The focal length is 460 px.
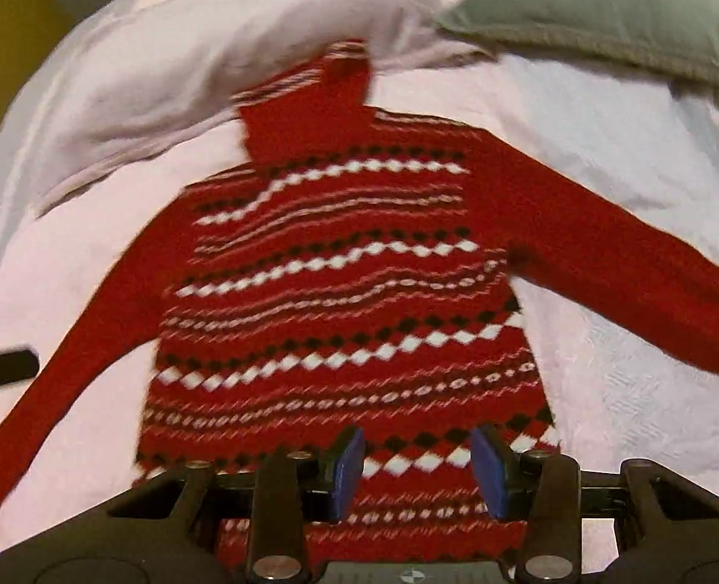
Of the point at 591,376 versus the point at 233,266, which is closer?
the point at 591,376

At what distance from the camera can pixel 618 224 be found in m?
0.382

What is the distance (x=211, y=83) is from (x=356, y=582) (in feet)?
2.208

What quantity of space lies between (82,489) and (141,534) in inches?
18.82

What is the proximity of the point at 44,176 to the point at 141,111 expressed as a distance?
0.726ft

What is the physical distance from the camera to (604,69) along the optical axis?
1.569 ft

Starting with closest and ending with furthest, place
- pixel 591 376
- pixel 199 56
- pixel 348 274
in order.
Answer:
1. pixel 591 376
2. pixel 348 274
3. pixel 199 56

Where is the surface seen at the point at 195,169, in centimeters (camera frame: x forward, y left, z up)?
(57.7, 21.9, 16.4)

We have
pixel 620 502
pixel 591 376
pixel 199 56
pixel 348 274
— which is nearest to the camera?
pixel 620 502

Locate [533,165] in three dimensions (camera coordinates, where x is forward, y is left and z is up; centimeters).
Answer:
(44.2, -17.6, 13.3)

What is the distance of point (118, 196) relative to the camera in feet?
1.969

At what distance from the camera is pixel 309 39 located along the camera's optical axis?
56.8 cm

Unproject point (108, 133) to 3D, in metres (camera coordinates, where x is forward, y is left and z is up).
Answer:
(0.614, 0.390, 0.248)

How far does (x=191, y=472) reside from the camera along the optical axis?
85mm

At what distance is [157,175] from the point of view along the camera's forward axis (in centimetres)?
59.4

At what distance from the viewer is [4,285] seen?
0.610m

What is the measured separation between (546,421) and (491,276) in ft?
0.452

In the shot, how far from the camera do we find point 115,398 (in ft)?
1.490

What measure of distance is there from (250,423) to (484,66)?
49.5 centimetres

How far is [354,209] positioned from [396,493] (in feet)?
0.918

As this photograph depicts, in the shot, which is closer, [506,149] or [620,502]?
[620,502]

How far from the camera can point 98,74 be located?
62.3cm

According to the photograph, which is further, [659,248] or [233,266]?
[233,266]
